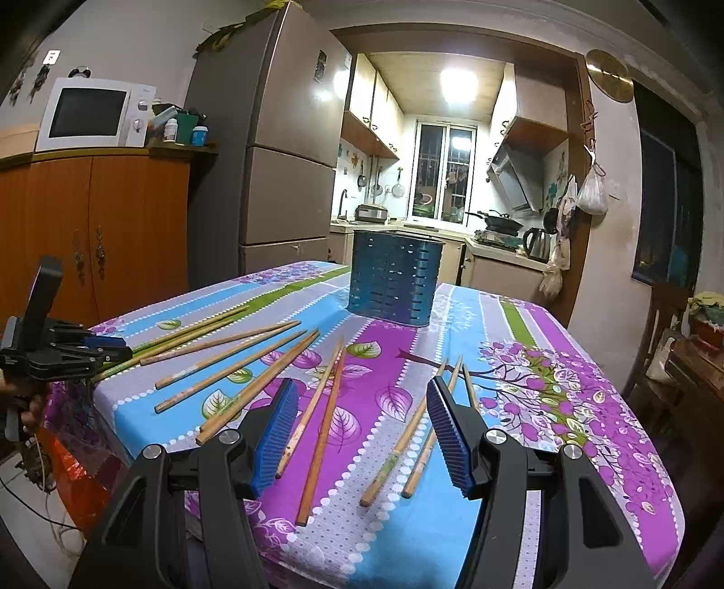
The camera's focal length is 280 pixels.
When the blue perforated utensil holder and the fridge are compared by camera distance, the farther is the fridge.
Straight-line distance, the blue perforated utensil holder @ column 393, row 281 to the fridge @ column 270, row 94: eighty-three centimetres.
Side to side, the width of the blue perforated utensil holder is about fourteen centimetres.
